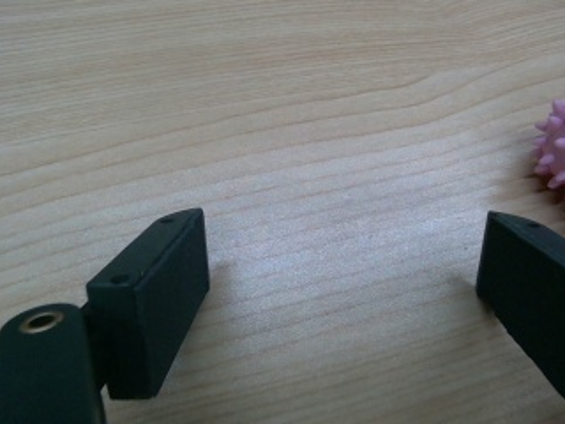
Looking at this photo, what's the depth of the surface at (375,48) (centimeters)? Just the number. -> 15.0
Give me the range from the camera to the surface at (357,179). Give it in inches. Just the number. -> 4.8
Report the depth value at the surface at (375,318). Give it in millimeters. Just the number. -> 101
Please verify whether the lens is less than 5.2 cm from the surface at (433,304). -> No
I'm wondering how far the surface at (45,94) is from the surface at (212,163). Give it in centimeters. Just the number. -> 7.2
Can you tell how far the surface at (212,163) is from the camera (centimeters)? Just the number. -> 12.7
